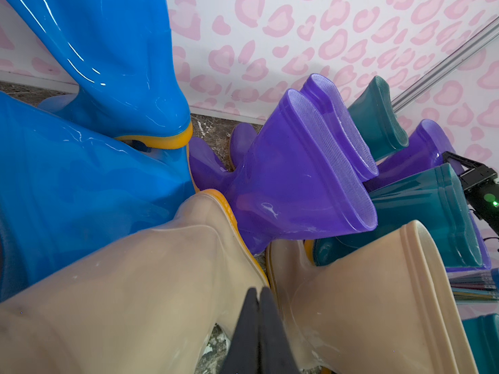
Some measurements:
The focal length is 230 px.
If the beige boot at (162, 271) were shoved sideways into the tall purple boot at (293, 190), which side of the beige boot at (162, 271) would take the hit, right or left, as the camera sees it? Right
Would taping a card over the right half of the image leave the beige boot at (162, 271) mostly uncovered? Yes
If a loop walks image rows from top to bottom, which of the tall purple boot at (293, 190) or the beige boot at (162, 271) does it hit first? The tall purple boot
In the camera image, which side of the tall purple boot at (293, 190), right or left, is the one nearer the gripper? Left
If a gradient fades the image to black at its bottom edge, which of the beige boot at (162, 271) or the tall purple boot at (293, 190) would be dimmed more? The beige boot
